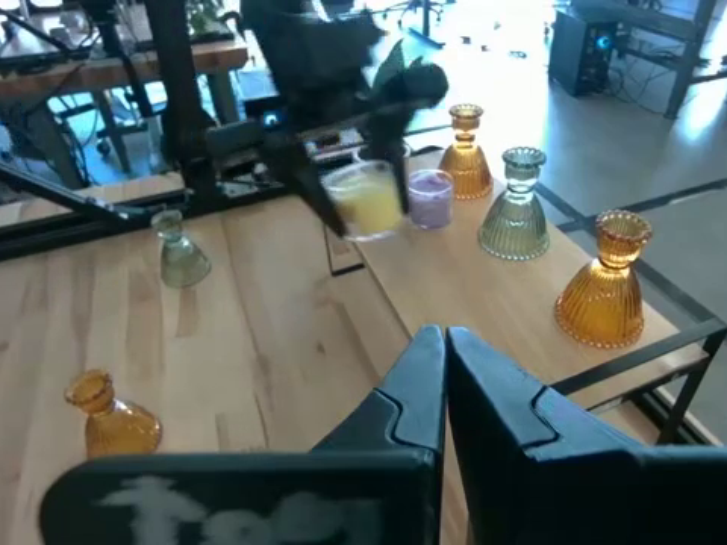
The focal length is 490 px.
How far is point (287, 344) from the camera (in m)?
0.575
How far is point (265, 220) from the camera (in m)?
0.776
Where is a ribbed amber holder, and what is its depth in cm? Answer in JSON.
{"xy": [599, 315], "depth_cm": 36.6}
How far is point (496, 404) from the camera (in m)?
0.071
